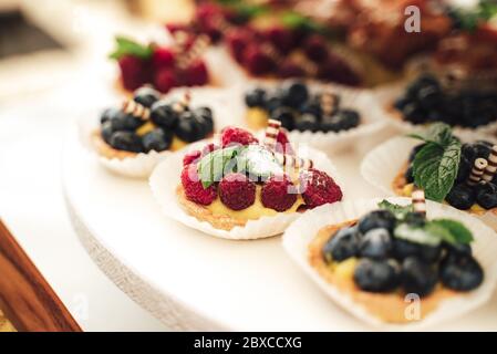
is the camera less than 30 in away from the fruit tart seen at (244,184)
Reply YES or NO. YES.
How far from the camera would you say the white paper cup liner seen at (251,227) is, in inches? 15.7 in.
Guess how far the blueberry tart seen at (148,131) is from the lens. Measure in inches. 18.4 in.
Compute the depth of the blueberry seen at (376,274) in camera coordinates. Measure in inches. 13.8 in.
Depth to the raspberry seen at (319,188), please. Measure in inches. 16.0 in.
i need the depth for point (260,281)
Measure in inches. 15.1 in.
Is point (488,172) less than 20 in from the camera? Reply YES or NO. YES.
